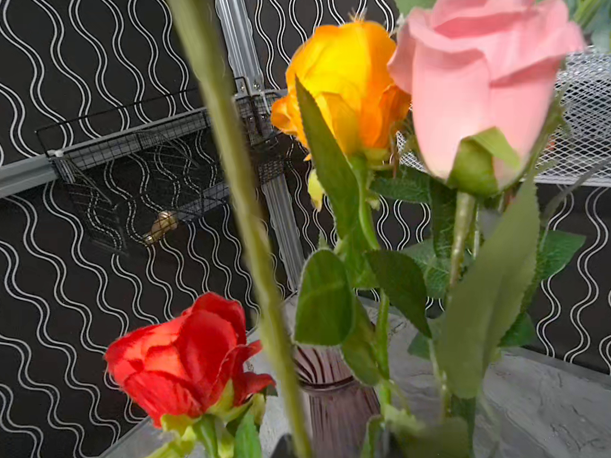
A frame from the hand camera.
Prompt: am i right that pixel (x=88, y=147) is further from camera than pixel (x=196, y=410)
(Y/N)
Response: Y

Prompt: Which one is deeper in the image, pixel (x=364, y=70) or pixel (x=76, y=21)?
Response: pixel (x=76, y=21)

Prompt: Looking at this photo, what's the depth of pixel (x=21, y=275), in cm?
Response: approximately 53.6 cm

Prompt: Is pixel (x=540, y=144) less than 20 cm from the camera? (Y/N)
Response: Y

